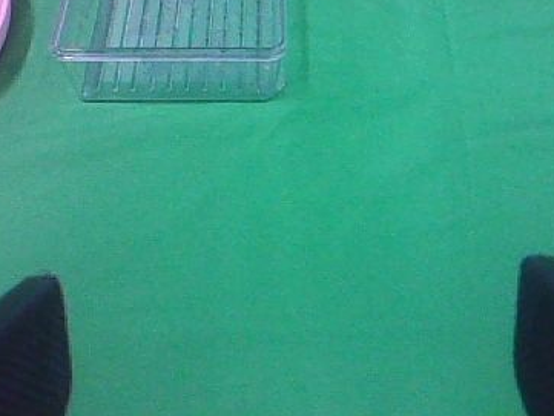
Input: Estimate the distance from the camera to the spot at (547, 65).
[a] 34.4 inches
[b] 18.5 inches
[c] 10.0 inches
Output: b
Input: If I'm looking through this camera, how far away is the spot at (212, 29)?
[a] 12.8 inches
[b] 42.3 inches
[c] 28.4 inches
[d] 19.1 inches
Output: d
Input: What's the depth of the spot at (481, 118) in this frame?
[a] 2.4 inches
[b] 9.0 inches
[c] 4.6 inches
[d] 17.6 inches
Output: d
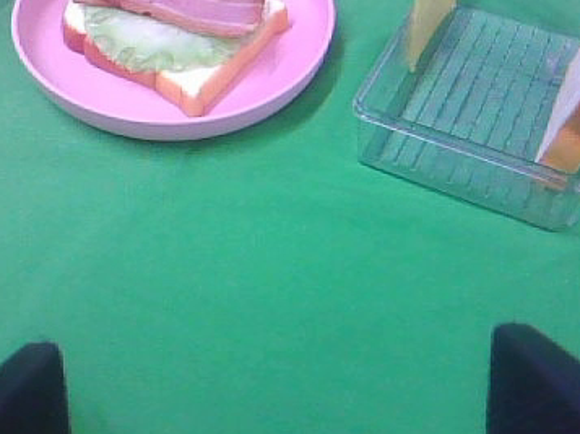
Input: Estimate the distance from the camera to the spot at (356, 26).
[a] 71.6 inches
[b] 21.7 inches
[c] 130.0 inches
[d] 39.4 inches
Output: b
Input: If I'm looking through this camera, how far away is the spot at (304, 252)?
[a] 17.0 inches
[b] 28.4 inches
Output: a
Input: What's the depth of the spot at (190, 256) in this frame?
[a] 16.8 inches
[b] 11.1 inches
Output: a
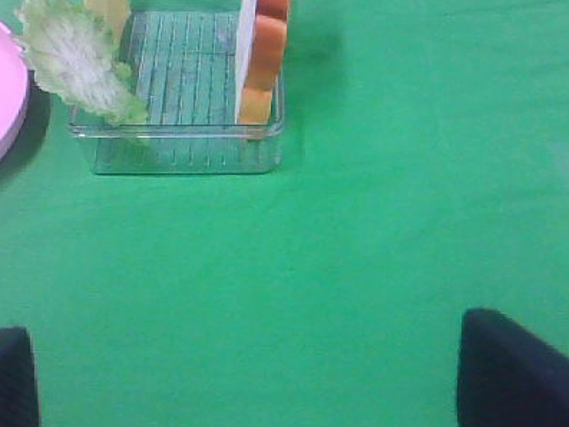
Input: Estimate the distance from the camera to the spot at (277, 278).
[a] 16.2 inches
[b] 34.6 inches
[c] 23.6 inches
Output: a
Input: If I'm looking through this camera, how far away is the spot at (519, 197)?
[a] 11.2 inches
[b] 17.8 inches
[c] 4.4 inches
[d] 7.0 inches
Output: b
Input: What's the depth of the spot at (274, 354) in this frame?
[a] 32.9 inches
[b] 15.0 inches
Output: b
